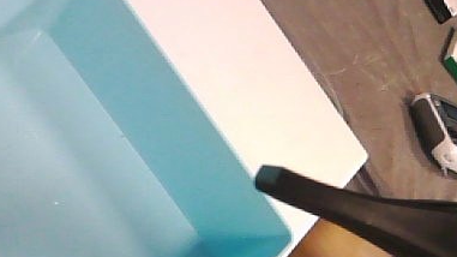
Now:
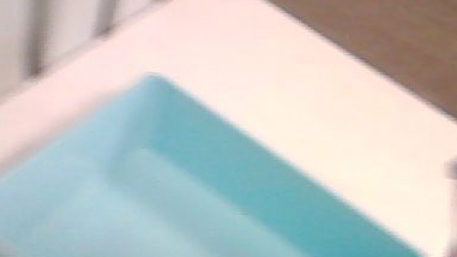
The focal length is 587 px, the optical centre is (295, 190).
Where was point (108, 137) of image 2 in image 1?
[11, 2]
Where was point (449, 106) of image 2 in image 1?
[346, 108]
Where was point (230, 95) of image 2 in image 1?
[150, 13]
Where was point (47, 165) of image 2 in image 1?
out of view
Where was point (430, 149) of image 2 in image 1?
[318, 141]
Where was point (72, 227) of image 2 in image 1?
out of view
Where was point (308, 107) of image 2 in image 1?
[223, 57]
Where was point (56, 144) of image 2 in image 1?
out of view
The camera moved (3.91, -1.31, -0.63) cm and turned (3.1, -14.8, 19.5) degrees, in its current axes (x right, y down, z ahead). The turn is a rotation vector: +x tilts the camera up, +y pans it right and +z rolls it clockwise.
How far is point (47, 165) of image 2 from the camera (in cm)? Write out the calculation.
In image 1: out of view, so can't triangulate
Depth ≈ 49.3 cm
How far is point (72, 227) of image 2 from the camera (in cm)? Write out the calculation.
In image 1: out of view, so can't triangulate
Depth ≈ 55.1 cm
